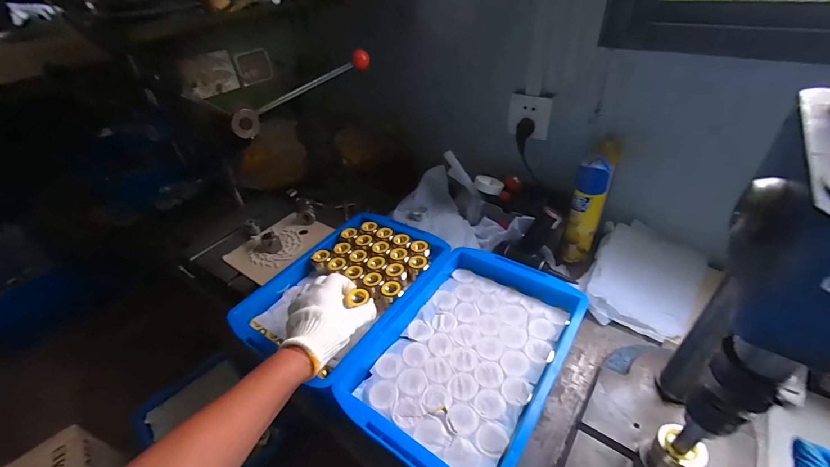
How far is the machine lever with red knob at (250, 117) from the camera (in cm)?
65.7
